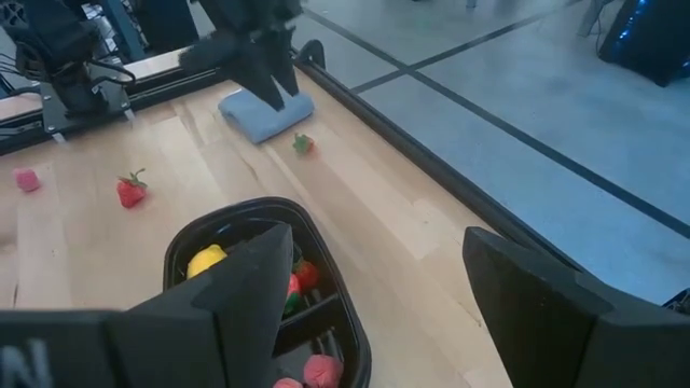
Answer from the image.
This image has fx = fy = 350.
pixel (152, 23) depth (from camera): 171 centimetres
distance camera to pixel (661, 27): 209 centimetres
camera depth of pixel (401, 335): 33 centimetres
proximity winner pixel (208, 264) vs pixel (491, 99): pixel (208, 264)
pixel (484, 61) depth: 249 centimetres
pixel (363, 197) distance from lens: 45 centimetres
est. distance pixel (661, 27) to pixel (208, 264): 289 centimetres
